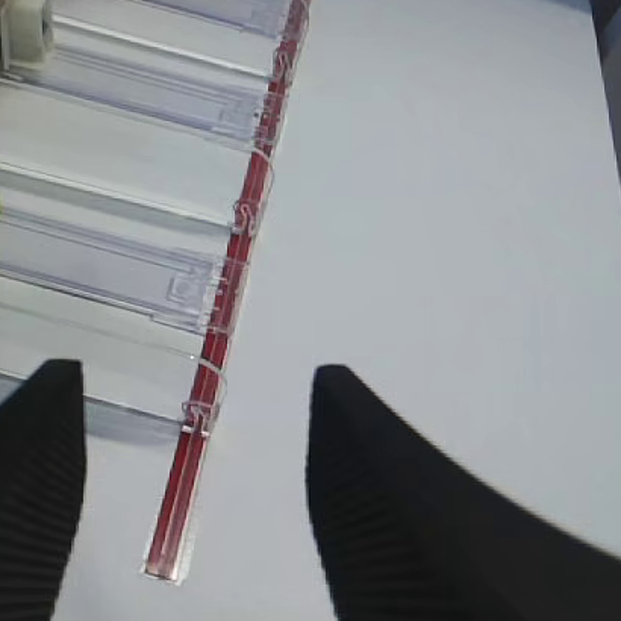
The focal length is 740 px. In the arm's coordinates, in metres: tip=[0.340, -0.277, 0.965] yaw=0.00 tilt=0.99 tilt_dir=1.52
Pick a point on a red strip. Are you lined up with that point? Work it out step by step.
Red strip: pixel (191, 449)
Where the gripper would land if it went straight down: (164, 594)
Gap right in the image ≈ 0.009 m
Gap up in the image ≈ 0.053 m
Image right, in the arm's axes = (cos(yaw), sin(yaw)) = (cos(0.00), sin(0.00)) = (1.000, 0.000)
Image up, in the arm's axes = (-sin(yaw), cos(yaw)) = (0.000, 1.000)
Move = gap right × image right + gap up × image up = 0.009 × (1.000, 0.000) + 0.053 × (0.000, 1.000) = (0.009, 0.053) m
Goal = tip + move = (0.340, -0.277) + (0.009, 0.053) = (0.349, -0.224) m
Distance to move = √(0.009² + 0.053²) = 0.054 m
Lined up (within 0.02 m)? 0.054 ≥ 0.02, so no
